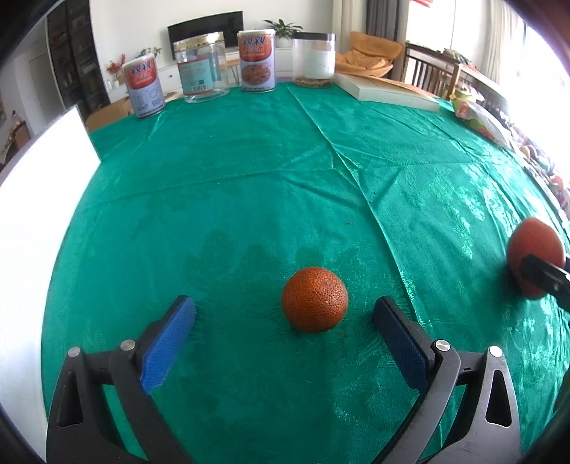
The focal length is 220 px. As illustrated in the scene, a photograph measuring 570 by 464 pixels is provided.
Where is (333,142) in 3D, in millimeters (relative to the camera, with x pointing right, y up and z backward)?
(54, 97, -211)

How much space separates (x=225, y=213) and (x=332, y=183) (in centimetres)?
8.8

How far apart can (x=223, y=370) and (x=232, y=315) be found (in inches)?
1.19

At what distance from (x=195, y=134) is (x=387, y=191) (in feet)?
0.727

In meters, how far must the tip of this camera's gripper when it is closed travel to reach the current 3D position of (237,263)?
0.032

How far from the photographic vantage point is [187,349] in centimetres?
9.7

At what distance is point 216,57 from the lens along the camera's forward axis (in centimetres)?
26.9

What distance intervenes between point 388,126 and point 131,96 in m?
0.420

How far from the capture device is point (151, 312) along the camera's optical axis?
0.109 metres

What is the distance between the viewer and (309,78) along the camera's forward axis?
33.5 cm

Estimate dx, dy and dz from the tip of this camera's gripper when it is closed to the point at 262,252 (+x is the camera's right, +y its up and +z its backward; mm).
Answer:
(-12, 25, -3)

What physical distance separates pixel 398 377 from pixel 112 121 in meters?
2.927

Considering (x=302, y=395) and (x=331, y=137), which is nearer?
(x=302, y=395)

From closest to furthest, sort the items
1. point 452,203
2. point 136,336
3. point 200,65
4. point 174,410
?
point 174,410 → point 136,336 → point 452,203 → point 200,65

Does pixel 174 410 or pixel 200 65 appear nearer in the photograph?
pixel 174 410

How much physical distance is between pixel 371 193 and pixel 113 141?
15.01 inches

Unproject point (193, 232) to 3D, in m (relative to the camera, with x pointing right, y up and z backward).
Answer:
(-0.062, 0.002, -0.144)

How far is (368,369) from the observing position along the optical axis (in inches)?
3.55

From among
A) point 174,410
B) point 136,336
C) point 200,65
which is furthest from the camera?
point 200,65

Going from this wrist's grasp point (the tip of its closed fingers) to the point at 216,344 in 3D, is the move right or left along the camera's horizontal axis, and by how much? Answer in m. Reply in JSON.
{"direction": "left", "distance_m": 0.034}

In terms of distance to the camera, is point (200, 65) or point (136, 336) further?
point (200, 65)

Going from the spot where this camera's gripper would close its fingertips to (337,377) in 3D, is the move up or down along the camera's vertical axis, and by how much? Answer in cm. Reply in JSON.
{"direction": "down", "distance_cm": 3.4}

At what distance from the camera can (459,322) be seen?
9.8cm

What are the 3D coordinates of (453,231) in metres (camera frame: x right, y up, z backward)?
(0.141, 0.004, -0.141)

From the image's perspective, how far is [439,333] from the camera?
96mm

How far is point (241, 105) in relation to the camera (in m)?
0.283

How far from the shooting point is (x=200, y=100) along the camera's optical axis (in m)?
0.314
